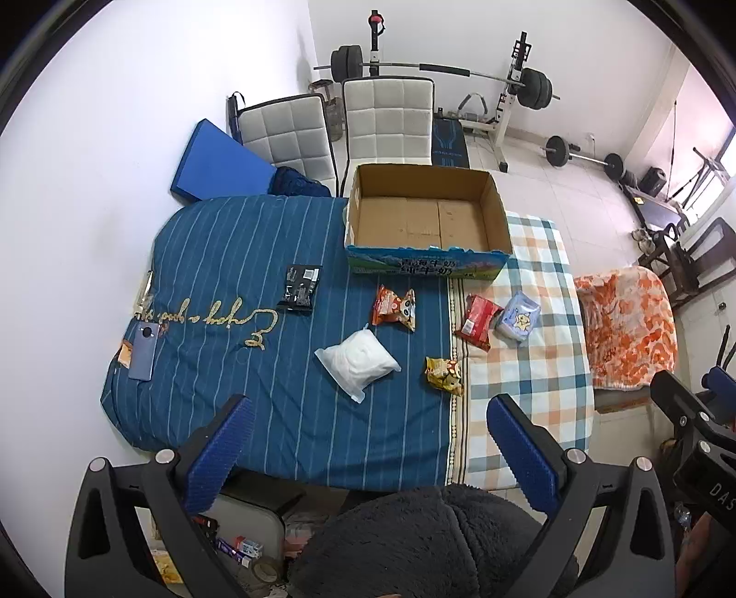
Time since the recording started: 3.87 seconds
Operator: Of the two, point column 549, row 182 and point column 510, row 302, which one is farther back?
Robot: Point column 549, row 182
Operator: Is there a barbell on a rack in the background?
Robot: Yes, a barbell is resting on a rack at the back of the room.
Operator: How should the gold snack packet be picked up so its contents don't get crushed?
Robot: Gently, by its edge
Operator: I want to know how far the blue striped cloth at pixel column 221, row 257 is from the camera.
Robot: 64.3cm
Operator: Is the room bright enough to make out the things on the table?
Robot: Yes, the room is well lit and the items on the table are easy to see.
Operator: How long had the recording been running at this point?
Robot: It had been running for 3.87 seconds.
